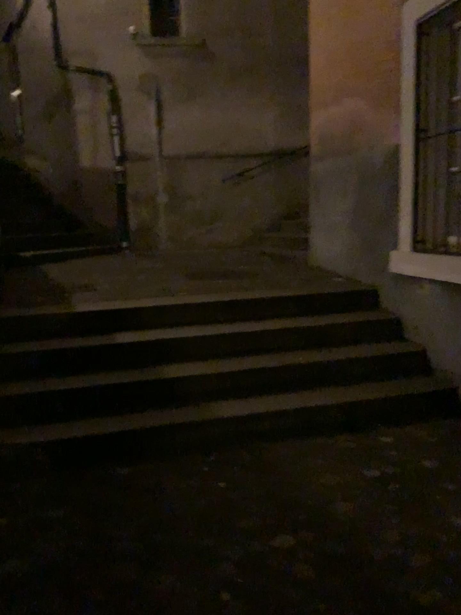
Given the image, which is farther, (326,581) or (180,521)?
(180,521)

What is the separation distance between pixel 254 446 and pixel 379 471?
0.63 meters

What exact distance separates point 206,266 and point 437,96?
2.47m

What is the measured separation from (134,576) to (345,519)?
0.83m

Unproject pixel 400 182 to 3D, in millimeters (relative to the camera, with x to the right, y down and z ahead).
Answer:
(1147, -790, 3436)

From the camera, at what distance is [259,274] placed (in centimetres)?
462

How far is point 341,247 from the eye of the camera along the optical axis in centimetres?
436

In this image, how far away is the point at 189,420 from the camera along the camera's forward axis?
278 centimetres

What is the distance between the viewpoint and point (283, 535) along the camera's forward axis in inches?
76.3

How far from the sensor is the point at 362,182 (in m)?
3.94

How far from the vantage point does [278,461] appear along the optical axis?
2.52m

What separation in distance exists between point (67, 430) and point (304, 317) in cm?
175

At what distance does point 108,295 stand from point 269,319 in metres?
1.28

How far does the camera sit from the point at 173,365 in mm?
3129

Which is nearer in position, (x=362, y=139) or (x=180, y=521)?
(x=180, y=521)

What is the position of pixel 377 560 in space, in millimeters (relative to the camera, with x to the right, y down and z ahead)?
(511, 897, 1780)

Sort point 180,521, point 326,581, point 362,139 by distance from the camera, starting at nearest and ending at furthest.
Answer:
point 326,581, point 180,521, point 362,139

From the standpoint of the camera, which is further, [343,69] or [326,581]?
[343,69]

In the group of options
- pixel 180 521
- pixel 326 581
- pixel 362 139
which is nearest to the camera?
pixel 326 581

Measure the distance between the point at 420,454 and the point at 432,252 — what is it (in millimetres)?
1440

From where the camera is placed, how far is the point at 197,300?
368 centimetres

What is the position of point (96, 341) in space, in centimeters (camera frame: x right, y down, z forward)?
(-84, 25, 324)

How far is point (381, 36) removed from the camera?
11.7ft
